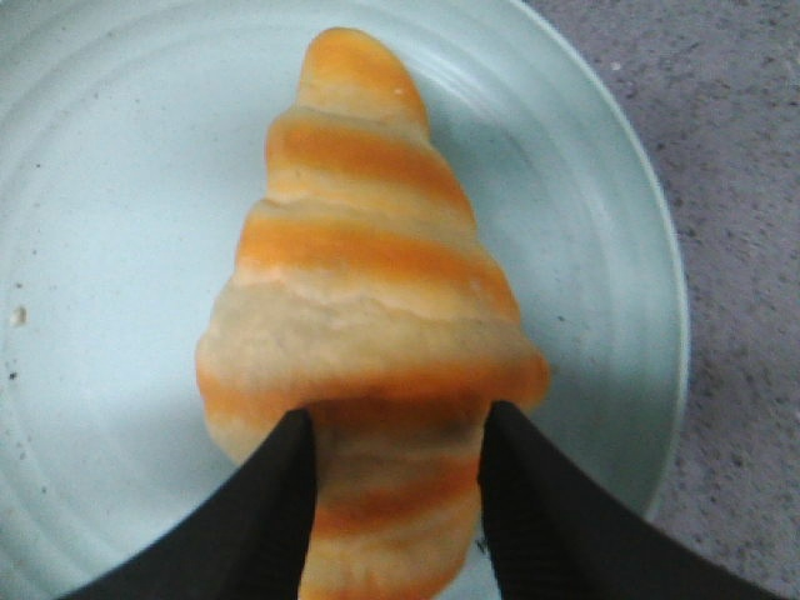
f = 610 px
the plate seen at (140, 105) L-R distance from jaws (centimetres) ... left by 7
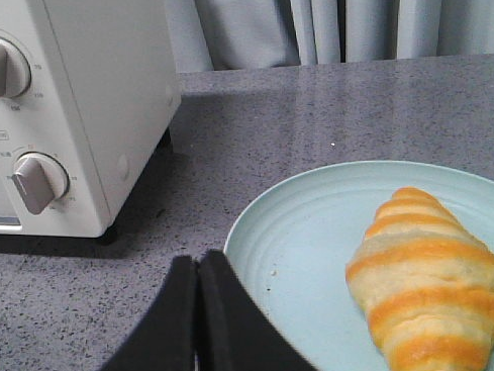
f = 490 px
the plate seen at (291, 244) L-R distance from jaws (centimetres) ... right by 6
